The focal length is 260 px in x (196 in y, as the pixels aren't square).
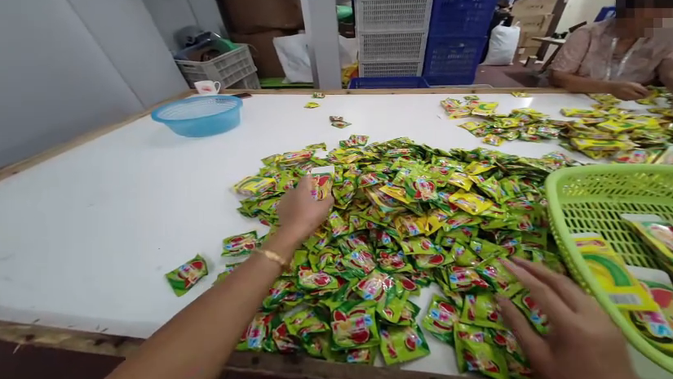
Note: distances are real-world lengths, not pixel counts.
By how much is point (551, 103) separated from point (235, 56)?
1968 mm

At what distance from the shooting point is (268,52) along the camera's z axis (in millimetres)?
2070

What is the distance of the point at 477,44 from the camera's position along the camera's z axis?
178.5 cm

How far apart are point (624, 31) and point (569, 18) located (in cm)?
291.0

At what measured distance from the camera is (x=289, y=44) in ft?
6.15

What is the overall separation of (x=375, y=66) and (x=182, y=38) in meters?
1.50

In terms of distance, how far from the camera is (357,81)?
85.16 inches

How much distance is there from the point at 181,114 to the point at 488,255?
1.00 meters

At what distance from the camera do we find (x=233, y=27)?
6.385ft

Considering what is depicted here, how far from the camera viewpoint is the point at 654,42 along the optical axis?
0.76 metres

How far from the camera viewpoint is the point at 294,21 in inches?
72.16

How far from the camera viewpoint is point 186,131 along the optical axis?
2.906 ft

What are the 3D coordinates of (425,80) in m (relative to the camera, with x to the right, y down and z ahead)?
(0.795, -1.281, 2.053)

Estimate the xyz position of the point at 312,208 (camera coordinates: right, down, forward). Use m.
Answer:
(-0.036, 0.036, 0.413)

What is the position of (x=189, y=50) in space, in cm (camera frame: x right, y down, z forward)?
(-103.8, -128.0, 164.9)

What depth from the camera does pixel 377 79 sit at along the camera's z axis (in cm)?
213.7

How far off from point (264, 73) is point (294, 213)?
2.50 metres

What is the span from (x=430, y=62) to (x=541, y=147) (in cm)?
182.1
